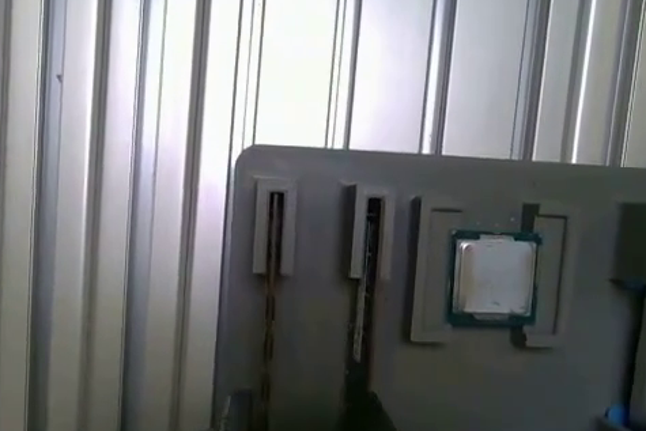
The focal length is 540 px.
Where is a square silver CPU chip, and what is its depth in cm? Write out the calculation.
Pixel: (494, 264)
Endpoints: (492, 322), (495, 234)
Size in the image = √((495 − 492)² + (322 − 234)²) = 88 px
True size ≈ 3.5 cm
Depth = focal length × true size ÷ size in the image = 540 × 3.5 ÷ 88 = 21.5 cm
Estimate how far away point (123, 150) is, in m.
0.22
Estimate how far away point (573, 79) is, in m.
0.22
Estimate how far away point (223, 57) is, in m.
0.22
